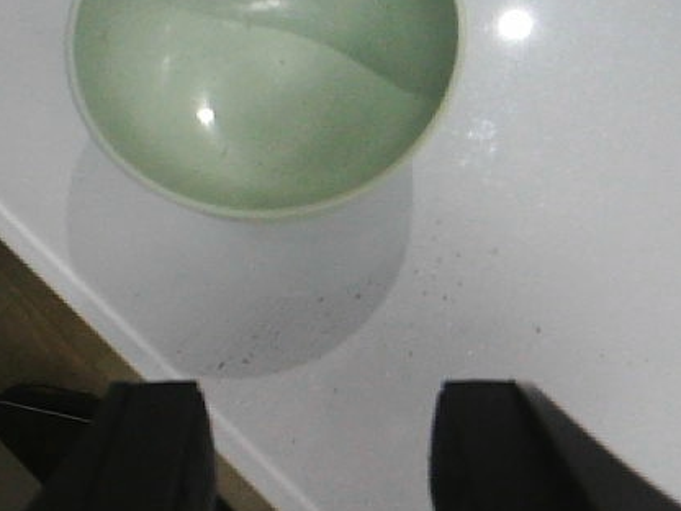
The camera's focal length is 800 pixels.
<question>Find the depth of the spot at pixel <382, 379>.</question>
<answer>11.8 inches</answer>
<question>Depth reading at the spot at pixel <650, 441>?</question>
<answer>11.5 inches</answer>
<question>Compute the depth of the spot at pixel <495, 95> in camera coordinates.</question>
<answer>12.9 inches</answer>
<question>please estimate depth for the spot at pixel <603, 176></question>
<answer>12.5 inches</answer>
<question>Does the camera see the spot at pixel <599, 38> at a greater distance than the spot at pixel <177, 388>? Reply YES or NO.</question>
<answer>YES</answer>
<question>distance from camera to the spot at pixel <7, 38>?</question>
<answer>13.4 inches</answer>
